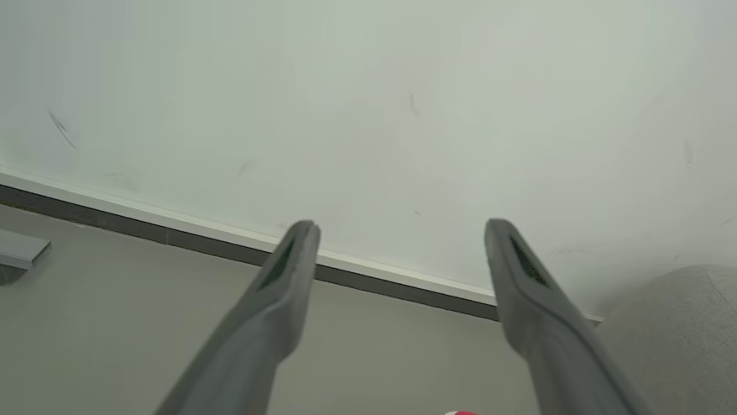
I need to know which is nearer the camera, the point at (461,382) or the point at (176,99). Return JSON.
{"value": "point at (176,99)"}
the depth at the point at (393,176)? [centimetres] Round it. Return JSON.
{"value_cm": 64}
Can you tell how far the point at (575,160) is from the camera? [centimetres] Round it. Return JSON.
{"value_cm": 61}
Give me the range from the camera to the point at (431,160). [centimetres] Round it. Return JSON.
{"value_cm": 62}
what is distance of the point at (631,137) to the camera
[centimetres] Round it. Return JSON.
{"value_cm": 58}
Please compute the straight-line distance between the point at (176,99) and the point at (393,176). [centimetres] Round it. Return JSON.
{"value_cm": 33}
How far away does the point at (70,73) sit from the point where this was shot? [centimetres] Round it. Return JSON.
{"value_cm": 57}
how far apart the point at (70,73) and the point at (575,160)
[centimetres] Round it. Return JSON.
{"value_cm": 74}
